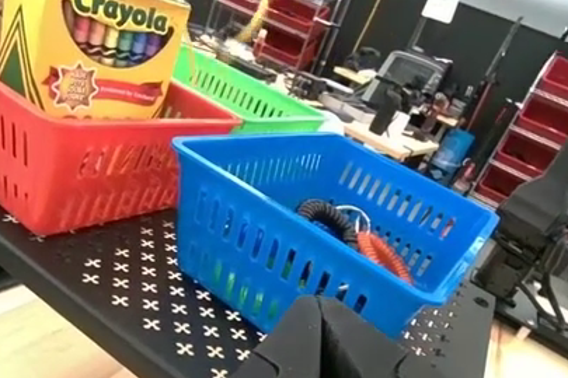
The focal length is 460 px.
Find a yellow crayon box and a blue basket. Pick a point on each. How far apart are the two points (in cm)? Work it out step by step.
Yellow crayon box: pixel (91, 35), depth ≈ 18.6 cm
Blue basket: pixel (262, 258), depth ≈ 16.3 cm
Difference in the image plane ≈ 11.6 cm
Depth difference = 18.6 - 16.3 = 2.3 cm
Total distance = √(difference in the image plane² + depth difference²) = √(11.6² + 2.3²) = 11.8 cm
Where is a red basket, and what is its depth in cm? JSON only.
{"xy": [75, 174], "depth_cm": 16.9}
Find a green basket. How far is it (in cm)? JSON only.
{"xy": [255, 97], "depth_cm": 35.5}
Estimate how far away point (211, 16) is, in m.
4.825
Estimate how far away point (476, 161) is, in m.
3.861
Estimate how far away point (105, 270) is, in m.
0.182
